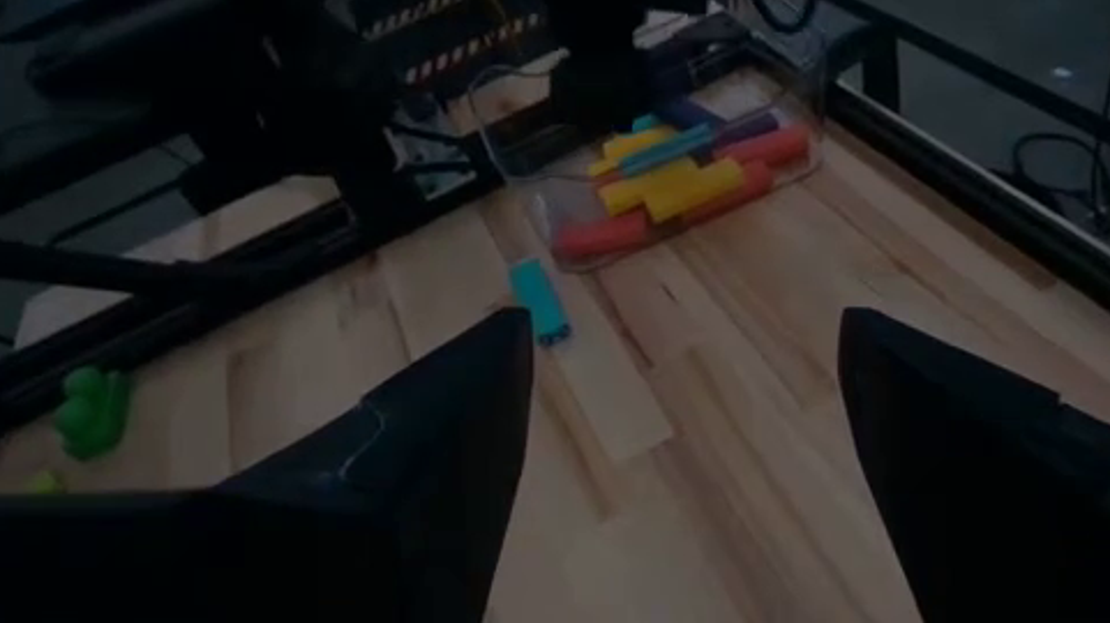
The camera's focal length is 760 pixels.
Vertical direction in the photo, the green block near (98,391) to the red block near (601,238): up.
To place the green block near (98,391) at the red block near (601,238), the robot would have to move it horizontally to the right in the image.
